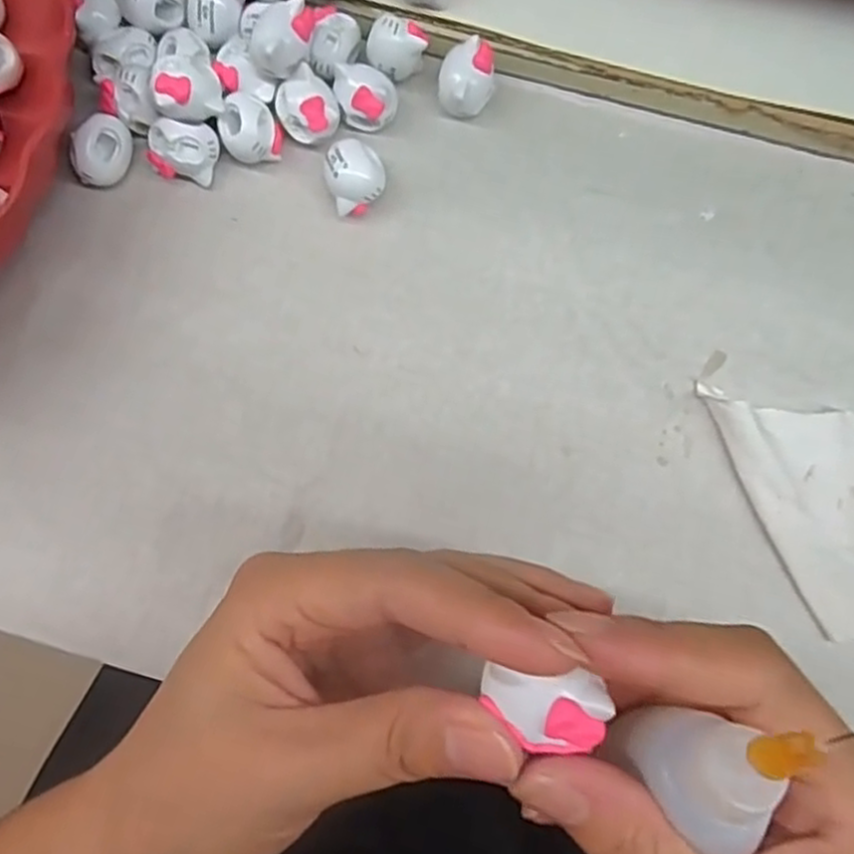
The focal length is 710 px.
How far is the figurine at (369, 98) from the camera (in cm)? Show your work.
Edges: (365, 63), (365, 132)
Actual size ≈ 2.6 cm
Size in pixels = 132 - 63 = 69 px
Distance from the camera = focal length × actual size / size in pixels = 710 × 2.6 / 69 = 26.8 cm
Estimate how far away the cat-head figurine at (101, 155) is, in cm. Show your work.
Edges: (100, 112), (100, 188)
Actual size ≈ 2.9 cm
Size in pixels = 188 - 112 = 76 px
Distance from the camera = focal length × actual size / size in pixels = 710 × 2.9 / 76 = 27.1 cm
